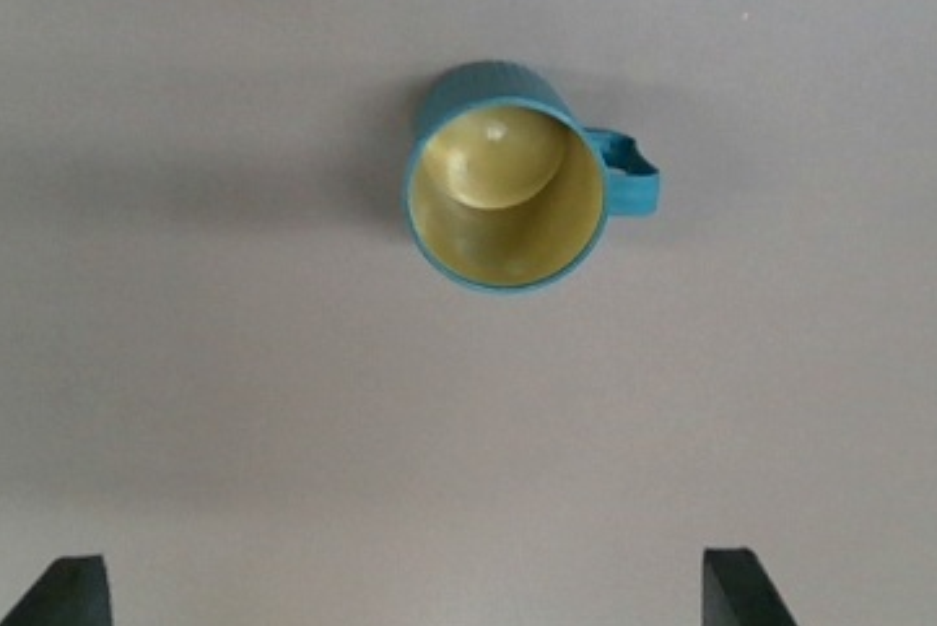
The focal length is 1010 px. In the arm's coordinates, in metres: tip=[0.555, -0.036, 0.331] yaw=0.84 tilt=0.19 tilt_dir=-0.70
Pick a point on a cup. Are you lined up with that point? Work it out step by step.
Cup: pixel (515, 185)
Going straight down, the gripper lands at: (438, 119)
Offset right in the image: about 0.036 m
Offset up in the image: about -0.031 m
Image right, in the arm's axes = (cos(yaw), sin(yaw)) = (cos(0.84), sin(0.84)) = (0.667, 0.745)
Image up, in the arm's axes = (-sin(yaw), cos(yaw)) = (-0.745, 0.667)
Move = offset right * image right + offset up * image up = 0.036 * (0.667, 0.745) + (-0.031) * (-0.745, 0.667) = (0.047, 0.006) m
Target = tip + move = (0.555, -0.036) + (0.047, 0.006) = (0.602, -0.030) m
Length of the move = sqrt(0.047^2 + 0.006^2) = 0.047 m
Lined up (within 0.02 m)? 0.047 >= 0.02, so no
